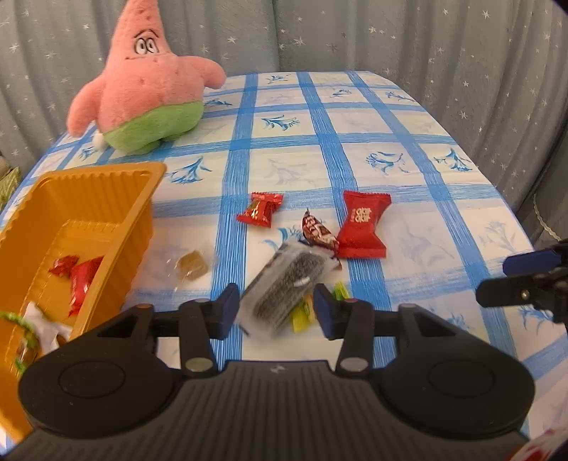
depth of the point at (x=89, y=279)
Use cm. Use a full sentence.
The camera sees the point at (x=89, y=279) at a depth of 18.4 centimetres.

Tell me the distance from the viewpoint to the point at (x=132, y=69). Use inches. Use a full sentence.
The camera sees the point at (x=132, y=69) at a depth of 10.0 inches.

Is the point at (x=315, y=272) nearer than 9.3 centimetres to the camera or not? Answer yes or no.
No.

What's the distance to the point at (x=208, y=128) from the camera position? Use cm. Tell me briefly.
The depth of the point at (x=208, y=128) is 38.1 centimetres.

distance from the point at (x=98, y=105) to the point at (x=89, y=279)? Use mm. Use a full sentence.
In the real scene, the point at (x=98, y=105) and the point at (x=89, y=279) are separated by 229 millimetres, point to point.

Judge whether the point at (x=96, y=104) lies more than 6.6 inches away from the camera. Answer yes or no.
Yes.

